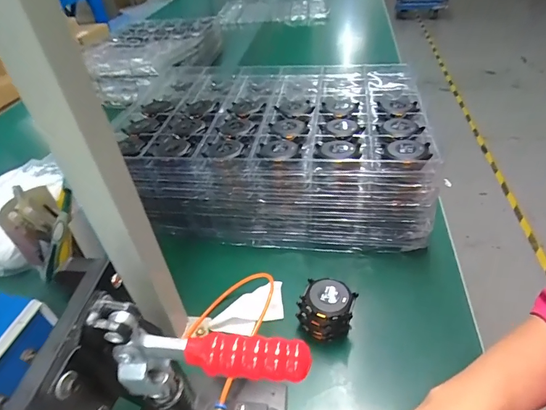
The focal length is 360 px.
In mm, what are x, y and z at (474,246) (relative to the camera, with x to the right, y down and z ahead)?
(765, 158, 1389)

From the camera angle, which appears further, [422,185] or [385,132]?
[385,132]

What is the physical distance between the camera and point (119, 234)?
0.961 ft

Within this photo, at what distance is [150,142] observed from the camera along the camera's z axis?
485 mm

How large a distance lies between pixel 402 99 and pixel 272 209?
24.6 cm

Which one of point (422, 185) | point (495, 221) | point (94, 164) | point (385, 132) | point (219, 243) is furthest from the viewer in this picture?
point (495, 221)

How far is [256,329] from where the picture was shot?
0.418 m

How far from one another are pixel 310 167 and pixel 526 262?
134.8 cm

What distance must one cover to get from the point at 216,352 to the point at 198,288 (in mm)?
355

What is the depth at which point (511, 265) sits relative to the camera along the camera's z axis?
4.471 ft

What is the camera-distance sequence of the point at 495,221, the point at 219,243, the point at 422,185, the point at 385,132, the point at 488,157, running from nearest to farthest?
1. the point at 422,185
2. the point at 385,132
3. the point at 219,243
4. the point at 495,221
5. the point at 488,157

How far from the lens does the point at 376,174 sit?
0.416m

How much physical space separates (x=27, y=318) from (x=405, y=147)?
41.8cm

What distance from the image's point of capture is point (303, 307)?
381 mm

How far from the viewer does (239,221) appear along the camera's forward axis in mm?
496

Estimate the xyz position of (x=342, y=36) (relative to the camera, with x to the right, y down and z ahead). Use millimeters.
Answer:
(291, -701, 1522)

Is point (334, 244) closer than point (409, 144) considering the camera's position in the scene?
No

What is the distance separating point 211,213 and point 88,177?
0.243 metres

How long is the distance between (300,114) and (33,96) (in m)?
0.353

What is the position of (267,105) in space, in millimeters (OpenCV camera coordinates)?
(-8, -151, 555)

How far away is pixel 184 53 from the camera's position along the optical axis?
0.943 meters

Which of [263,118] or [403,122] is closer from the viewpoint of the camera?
[403,122]

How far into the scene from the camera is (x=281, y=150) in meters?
0.446
